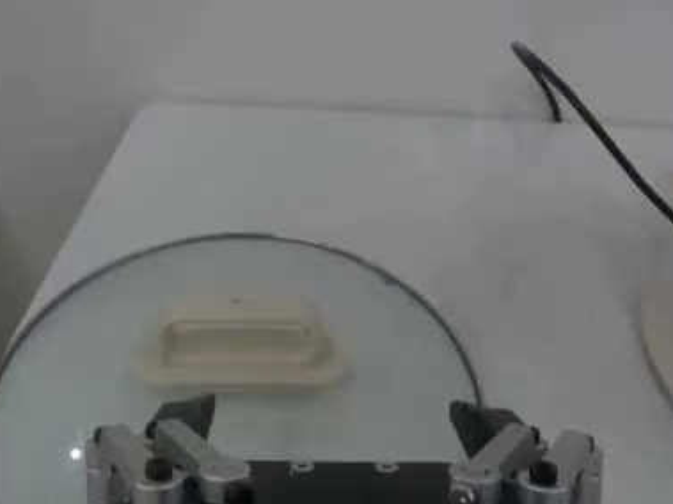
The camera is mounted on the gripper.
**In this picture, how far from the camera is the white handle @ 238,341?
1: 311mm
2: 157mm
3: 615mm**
1

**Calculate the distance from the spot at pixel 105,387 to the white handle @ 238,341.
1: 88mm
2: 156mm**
1

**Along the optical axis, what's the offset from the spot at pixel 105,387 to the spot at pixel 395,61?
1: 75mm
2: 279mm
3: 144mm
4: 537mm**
2

